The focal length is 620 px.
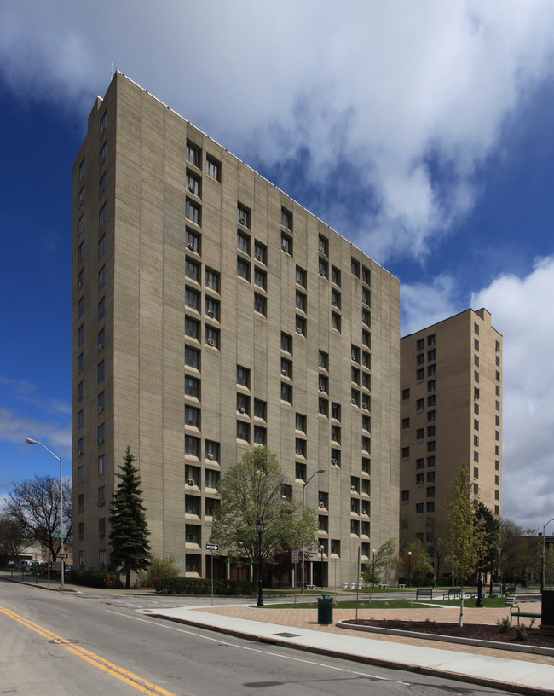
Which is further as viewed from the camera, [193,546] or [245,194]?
[245,194]

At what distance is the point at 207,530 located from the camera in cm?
5203

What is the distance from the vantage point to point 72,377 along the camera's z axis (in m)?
59.2

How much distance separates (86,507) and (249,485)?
17192 mm

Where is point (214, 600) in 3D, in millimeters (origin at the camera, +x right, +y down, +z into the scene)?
(-3522, 14206, 34688)

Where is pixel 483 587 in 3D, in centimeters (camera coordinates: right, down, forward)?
(2533, 2930, 7562)

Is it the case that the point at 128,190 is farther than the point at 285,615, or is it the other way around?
the point at 128,190

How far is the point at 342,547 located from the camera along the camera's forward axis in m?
69.8

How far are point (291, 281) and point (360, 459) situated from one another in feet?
78.3

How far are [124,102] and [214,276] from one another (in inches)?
664

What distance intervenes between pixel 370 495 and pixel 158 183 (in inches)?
1795

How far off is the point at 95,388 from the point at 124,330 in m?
6.73

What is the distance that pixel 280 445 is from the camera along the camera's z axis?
206 ft

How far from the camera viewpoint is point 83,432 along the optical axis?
5459cm

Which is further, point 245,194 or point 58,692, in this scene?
point 245,194

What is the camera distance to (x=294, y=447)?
2537 inches

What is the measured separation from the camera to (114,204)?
5047cm

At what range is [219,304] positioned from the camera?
5831 cm

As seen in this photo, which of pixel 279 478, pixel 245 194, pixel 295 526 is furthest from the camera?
pixel 245 194

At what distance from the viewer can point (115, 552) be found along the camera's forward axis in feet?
138

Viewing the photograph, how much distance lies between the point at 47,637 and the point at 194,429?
37.3 m

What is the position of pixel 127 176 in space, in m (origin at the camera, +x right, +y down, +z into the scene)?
(-12.51, -14.29, 51.59)

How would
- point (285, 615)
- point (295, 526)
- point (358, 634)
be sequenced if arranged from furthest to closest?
point (295, 526) → point (285, 615) → point (358, 634)
